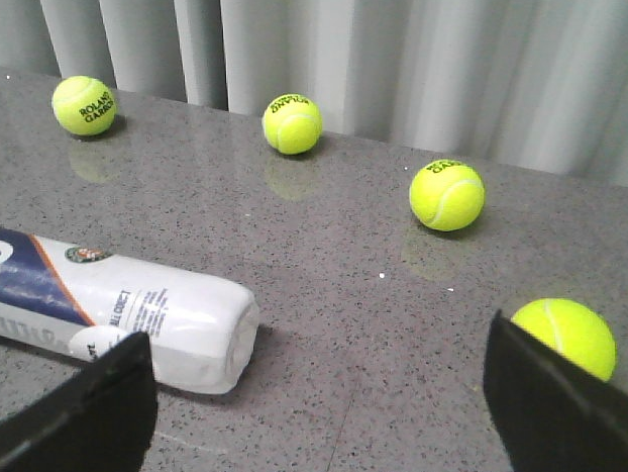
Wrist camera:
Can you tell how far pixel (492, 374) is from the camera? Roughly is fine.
0.11 m

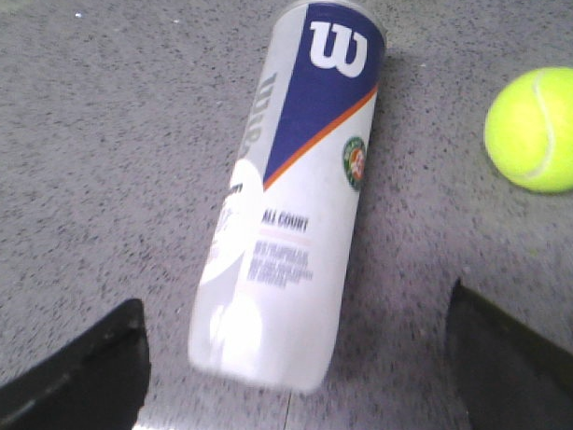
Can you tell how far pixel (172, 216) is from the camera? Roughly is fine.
0.31 m

